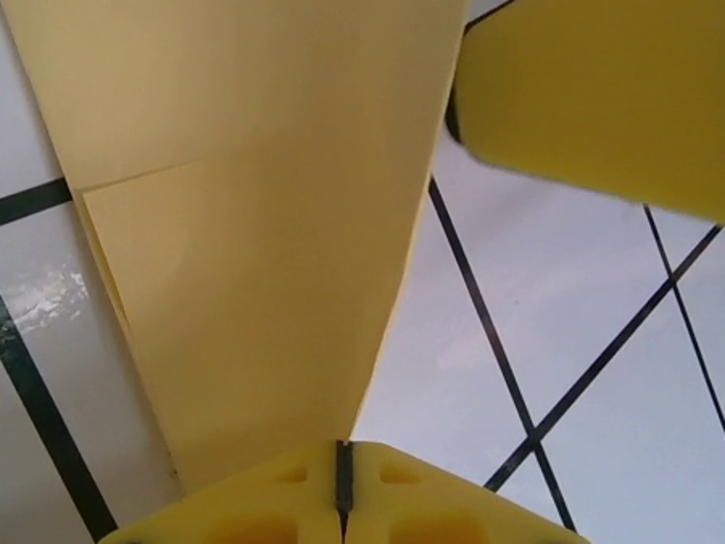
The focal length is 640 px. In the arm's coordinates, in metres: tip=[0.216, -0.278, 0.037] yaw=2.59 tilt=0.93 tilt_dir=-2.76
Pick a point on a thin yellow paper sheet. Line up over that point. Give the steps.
Thin yellow paper sheet: pixel (236, 21)
Spot straight below the gripper: (258, 462)
Gap right in the image ≈ -0.007 m
Gap up in the image ≈ 0.085 m
Image right, in the arm's axes = (cos(yaw), sin(yaw)) = (cos(2.59), sin(2.59)) = (-0.852, 0.524)
Image up, in the arm's axes = (-sin(yaw), cos(yaw)) = (-0.524, -0.852)
Move = gap right × image right + gap up × image up = -0.007 × (-0.852, 0.524) + 0.085 × (-0.524, -0.852) = (-0.039, -0.076) m
Target = tip + move = (0.216, -0.278) + (-0.039, -0.076) = (0.177, -0.354) m
Distance to move = √((-0.039)² + (-0.076)²) = 0.085 m
Lined up before moving (within 0.02 m)? 0.085 ≥ 0.02, so no
